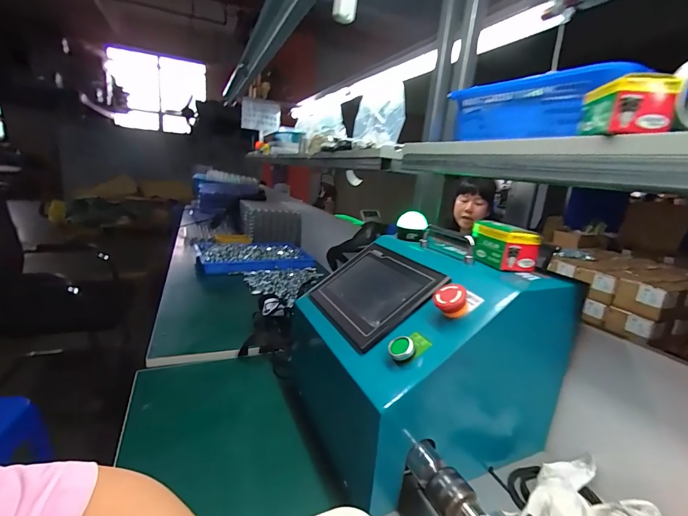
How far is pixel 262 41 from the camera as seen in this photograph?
123.1 centimetres

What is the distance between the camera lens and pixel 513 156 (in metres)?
0.449

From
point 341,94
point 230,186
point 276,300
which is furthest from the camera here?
point 230,186

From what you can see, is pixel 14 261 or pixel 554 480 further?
pixel 14 261

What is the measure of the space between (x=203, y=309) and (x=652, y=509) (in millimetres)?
949

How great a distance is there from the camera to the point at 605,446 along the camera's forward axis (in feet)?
1.442

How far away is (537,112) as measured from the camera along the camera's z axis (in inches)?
20.48

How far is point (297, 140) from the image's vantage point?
1.665 m

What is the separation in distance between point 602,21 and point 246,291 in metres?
1.138

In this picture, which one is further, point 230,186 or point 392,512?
point 230,186

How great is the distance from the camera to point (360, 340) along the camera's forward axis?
0.430 m

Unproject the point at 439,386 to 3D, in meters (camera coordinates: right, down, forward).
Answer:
(0.140, 0.188, 0.497)

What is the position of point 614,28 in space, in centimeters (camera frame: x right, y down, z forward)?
(59.2, -50.4, 74.5)

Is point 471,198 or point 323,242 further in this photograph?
point 323,242

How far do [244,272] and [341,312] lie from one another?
32.19 inches

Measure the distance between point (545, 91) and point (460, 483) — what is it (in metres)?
0.522

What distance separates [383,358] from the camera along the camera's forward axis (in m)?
0.394

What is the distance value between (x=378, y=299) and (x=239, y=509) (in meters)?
0.325

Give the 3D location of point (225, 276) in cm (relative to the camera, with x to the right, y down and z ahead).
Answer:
(-41.5, 6.5, 119.1)

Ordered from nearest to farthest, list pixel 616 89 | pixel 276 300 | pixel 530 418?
pixel 616 89 → pixel 530 418 → pixel 276 300

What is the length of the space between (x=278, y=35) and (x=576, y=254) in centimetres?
206.9

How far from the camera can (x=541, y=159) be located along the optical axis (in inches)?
16.26

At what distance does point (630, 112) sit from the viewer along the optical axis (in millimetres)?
326
